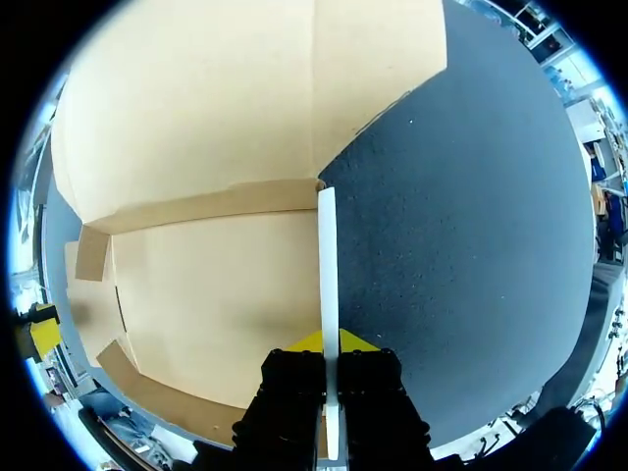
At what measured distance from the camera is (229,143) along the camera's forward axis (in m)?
0.102

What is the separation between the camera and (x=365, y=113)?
10.2 centimetres

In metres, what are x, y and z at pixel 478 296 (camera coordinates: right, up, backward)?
(0.101, -0.030, -0.111)

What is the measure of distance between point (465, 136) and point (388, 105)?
0.059 metres

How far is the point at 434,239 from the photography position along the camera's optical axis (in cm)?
10.8

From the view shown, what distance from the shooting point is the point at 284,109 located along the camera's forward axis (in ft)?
0.332

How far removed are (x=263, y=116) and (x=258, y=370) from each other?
15.8 cm

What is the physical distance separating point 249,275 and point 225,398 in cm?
10.2

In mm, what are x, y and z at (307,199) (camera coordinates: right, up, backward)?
(-11, 27, -104)

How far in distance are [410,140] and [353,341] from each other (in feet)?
0.375

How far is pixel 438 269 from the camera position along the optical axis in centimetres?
10.9

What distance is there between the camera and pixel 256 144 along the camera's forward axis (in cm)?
10.2

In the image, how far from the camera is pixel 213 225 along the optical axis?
10.4 cm

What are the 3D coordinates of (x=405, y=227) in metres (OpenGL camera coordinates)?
(0.042, 0.013, -0.107)

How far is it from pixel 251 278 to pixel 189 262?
1.71 inches

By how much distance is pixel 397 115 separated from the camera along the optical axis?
0.103 meters

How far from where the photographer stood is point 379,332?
110 millimetres

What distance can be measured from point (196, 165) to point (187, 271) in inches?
2.62
